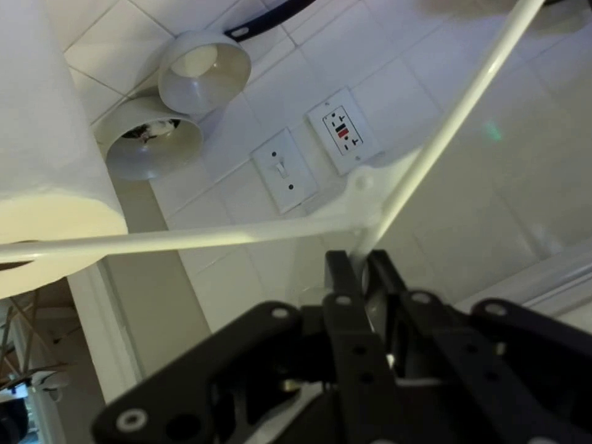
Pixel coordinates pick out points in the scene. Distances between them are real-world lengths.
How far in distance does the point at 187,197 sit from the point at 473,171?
1.413ft

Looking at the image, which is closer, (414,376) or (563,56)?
(414,376)

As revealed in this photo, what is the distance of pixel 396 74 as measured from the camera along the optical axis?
0.63m

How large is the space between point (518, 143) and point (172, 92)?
1.458 ft

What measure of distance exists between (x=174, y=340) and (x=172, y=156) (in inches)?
11.66

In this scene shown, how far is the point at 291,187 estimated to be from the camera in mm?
669

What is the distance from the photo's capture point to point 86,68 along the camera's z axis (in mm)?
552

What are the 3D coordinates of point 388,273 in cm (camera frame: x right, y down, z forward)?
(3.0, 1.7, 14.7)

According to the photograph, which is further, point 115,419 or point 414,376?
point 414,376

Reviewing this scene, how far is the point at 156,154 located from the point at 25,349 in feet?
9.79

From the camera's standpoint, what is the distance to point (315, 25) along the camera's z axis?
681 mm

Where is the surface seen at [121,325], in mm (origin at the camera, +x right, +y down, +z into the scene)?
(-293, 175, 748)

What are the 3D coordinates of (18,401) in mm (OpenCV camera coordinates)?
(-1954, 1266, 3100)

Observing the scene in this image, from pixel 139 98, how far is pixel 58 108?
1.047 feet

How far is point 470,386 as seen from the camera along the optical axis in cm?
8.7

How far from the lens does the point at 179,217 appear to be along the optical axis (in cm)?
73.9

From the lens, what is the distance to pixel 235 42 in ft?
1.83

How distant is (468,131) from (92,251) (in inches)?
21.08

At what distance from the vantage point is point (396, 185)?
0.15 meters

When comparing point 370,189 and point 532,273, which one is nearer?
point 370,189

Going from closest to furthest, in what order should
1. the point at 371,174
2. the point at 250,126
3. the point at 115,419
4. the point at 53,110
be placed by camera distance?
the point at 115,419 < the point at 371,174 < the point at 53,110 < the point at 250,126

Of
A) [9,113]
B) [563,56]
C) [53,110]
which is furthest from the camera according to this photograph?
[563,56]

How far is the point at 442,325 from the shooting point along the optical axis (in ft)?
0.37
